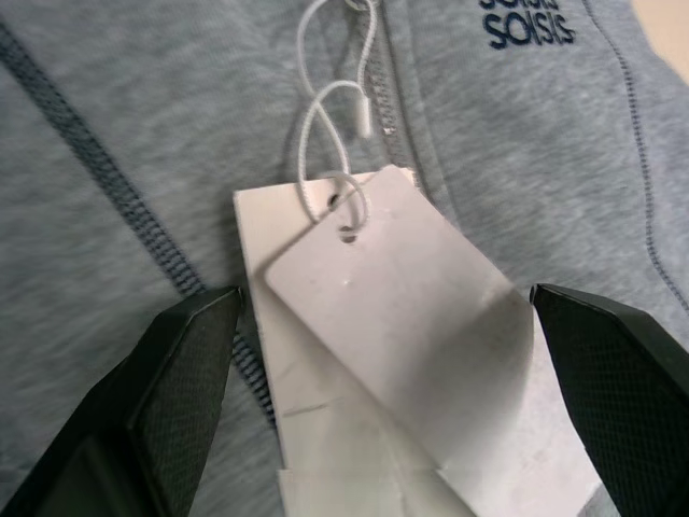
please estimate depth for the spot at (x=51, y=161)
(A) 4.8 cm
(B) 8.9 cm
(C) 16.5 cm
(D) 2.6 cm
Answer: B
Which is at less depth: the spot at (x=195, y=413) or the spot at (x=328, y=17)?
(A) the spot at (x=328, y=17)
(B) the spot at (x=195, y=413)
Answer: B
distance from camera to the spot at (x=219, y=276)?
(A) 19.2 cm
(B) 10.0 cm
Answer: B
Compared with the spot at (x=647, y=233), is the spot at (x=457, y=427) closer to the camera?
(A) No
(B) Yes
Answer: B
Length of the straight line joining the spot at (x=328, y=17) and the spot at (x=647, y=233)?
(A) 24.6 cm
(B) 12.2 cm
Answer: B
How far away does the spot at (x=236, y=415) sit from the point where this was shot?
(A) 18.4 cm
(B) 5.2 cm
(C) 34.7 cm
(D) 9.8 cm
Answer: D
